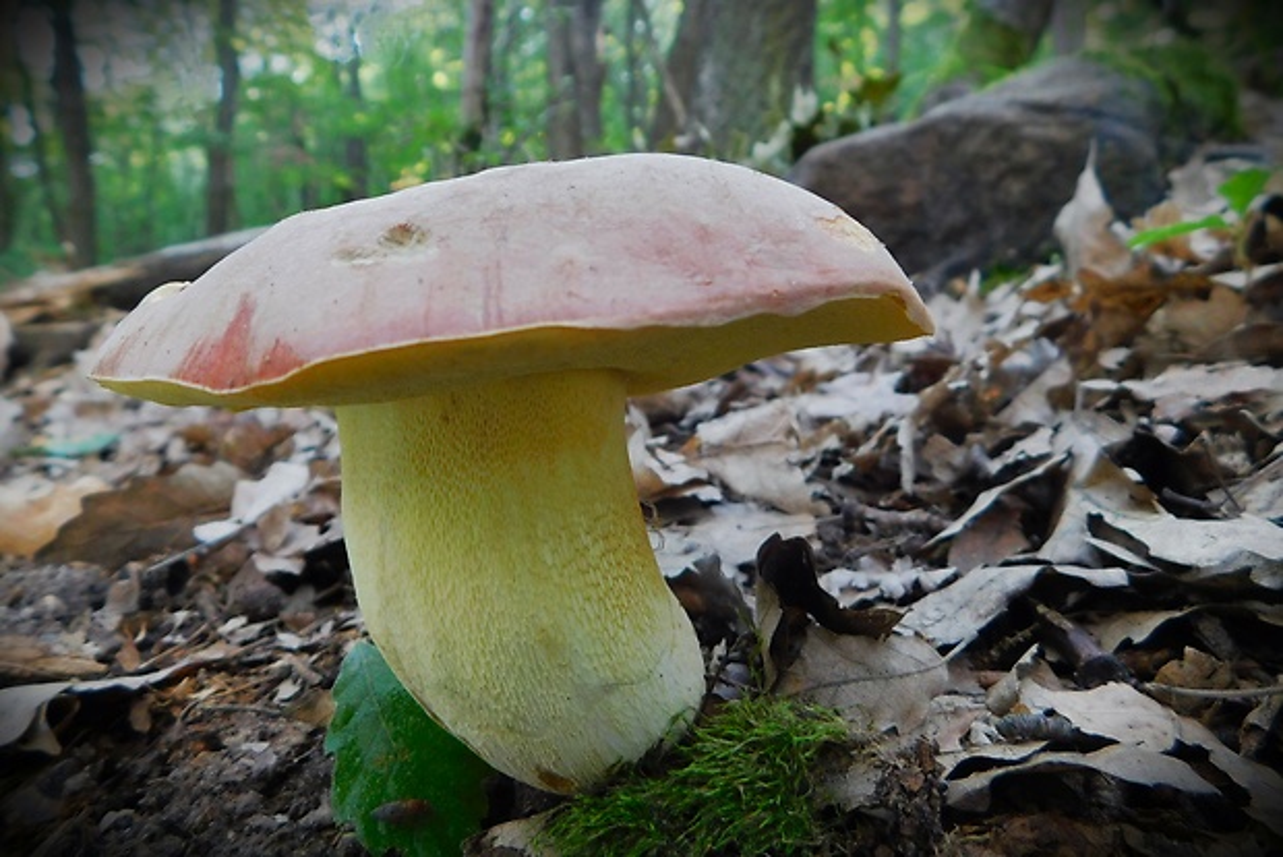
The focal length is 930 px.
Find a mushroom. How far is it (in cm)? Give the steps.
Pixel: (520, 410)
Edges: (352, 553), (793, 187)
Apparent size = √((793 - 352)² + (553 - 187)²) = 573 px
True size ≈ 8.2 cm
Depth = focal length × true size / apparent size = 930 × 8.2 / 573 = 13.3 cm
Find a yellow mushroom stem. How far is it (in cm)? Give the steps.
Pixel: (520, 574)
Edges: (429, 396), (611, 764)
Apparent size = √((611 - 429)² + (764 - 396)²) = 411 px
True size ≈ 6.3 cm
Depth = focal length × true size / apparent size = 930 × 6.3 / 411 = 14.3 cm
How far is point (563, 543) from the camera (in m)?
0.14
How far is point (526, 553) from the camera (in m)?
0.14
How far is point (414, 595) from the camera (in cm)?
14.2
